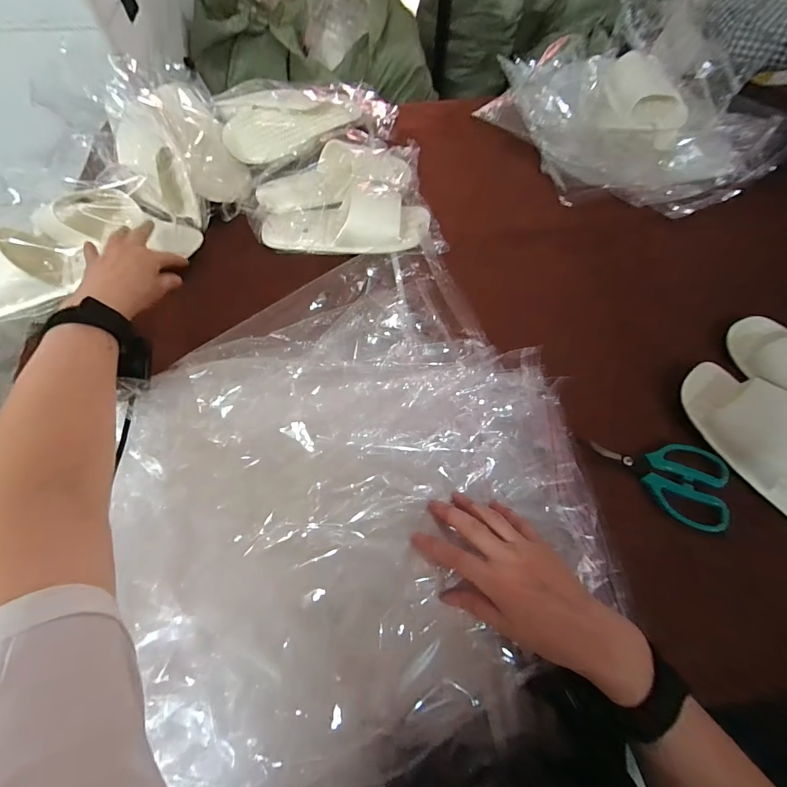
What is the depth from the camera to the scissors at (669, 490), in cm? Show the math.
Opposite edges: (582, 441), (728, 528)
Physical size parallel to the image plane ≈ 18.6 cm
Size in the image = √((728 − 582)² + (528 − 441)²) = 170 px
Focal length ≈ 370 px
Depth = focal length × physical size ÷ size in the image = 370 × 18.6 ÷ 170 = 40.5 cm
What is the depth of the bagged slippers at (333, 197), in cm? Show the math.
Opposite edges: (249, 215), (431, 215)
Physical size parallel to the image plane ≈ 27.7 cm
Size in the image = 431 − 249 = 182 px
Depth = focal length × physical size ÷ size in the image = 370 × 27.7 ÷ 182 = 56.3 cm
